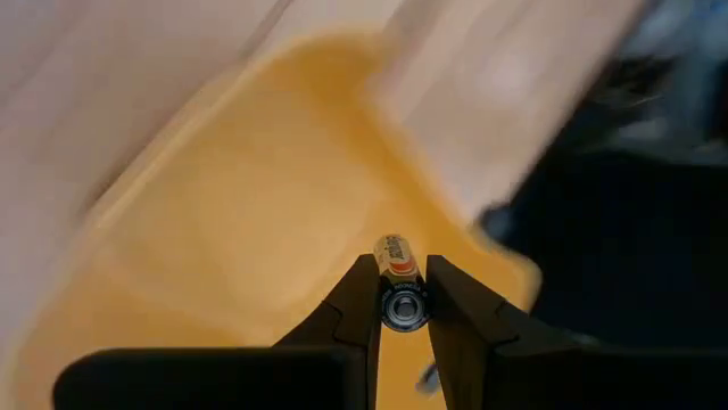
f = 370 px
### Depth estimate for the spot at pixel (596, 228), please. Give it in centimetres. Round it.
30

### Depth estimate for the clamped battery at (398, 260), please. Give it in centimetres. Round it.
10

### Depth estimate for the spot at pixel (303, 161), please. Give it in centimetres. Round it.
18

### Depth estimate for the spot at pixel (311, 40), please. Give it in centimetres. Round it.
16

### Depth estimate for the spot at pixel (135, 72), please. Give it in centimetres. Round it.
13

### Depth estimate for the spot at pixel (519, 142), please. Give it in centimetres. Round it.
27

